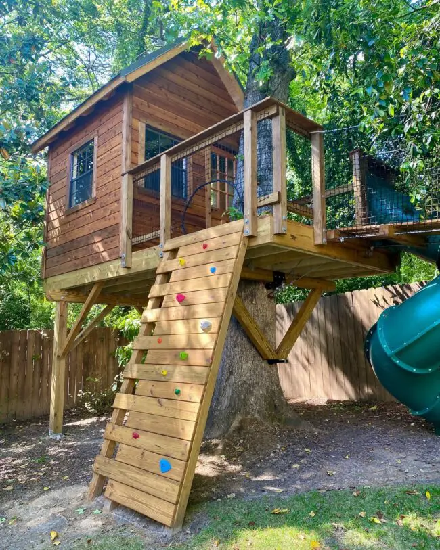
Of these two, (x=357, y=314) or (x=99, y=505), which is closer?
(x=99, y=505)

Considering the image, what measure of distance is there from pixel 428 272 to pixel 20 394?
895 centimetres

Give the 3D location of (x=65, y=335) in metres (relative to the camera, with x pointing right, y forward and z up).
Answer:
(-2.66, 7.26, -1.05)

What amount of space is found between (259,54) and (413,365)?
4.94 metres

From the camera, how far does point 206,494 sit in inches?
145

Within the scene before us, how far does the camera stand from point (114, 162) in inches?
258

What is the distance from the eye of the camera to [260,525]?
10.0 feet

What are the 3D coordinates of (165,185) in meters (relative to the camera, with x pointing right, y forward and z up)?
(-0.65, 5.05, 1.08)

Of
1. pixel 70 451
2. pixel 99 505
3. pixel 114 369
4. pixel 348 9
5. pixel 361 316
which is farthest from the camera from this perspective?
pixel 114 369

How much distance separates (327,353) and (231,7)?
5.91 metres

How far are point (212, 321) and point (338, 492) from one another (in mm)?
1743

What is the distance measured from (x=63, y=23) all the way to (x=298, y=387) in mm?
13963

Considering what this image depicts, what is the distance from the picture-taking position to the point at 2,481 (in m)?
4.72

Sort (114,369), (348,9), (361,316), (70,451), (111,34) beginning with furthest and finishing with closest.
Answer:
(111,34)
(114,369)
(361,316)
(70,451)
(348,9)

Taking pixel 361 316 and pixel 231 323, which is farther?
pixel 361 316

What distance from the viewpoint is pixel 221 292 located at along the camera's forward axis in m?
3.76

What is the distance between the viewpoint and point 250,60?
21.6 feet

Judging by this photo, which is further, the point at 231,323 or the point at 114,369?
the point at 114,369

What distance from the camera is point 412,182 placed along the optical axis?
5129 mm

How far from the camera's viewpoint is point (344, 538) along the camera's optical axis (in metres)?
2.81

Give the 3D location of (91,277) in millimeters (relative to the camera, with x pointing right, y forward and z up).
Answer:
(-1977, 6516, -31)

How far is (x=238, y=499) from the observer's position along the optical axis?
11.5 ft

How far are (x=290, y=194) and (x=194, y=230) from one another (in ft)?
12.3
